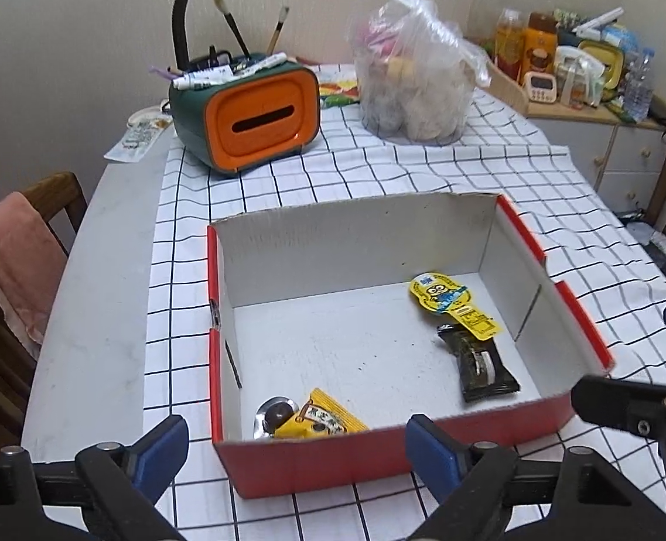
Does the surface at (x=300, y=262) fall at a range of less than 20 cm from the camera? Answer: No
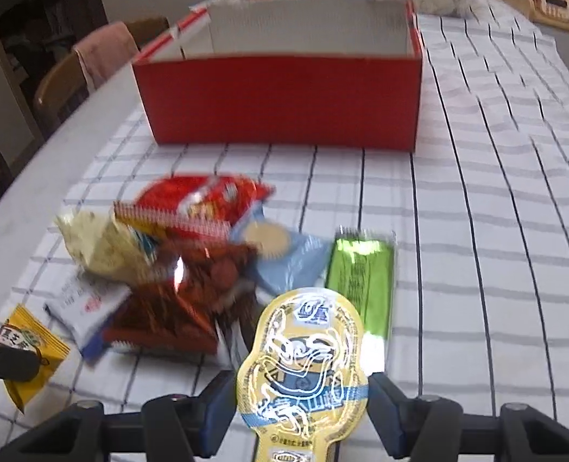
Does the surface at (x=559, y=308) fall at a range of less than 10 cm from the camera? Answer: No
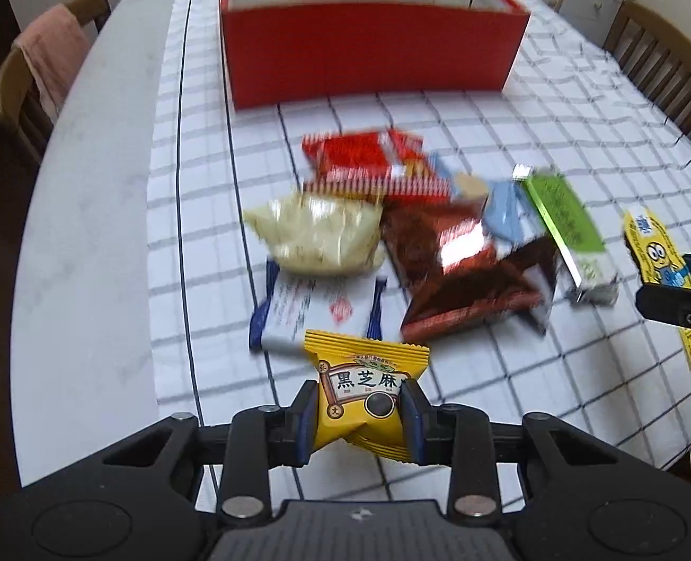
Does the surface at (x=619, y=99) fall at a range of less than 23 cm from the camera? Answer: No
